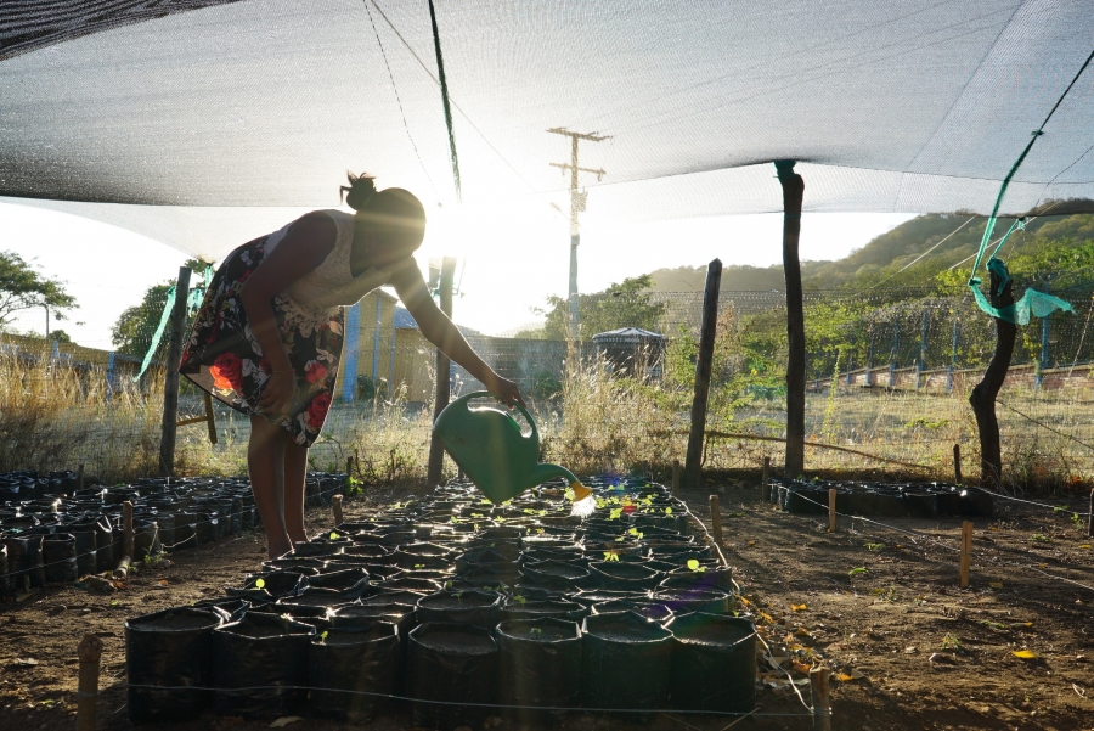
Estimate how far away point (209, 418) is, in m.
5.31
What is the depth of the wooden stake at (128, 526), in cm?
326.4
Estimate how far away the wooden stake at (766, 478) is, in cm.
552.7
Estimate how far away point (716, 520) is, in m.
3.55
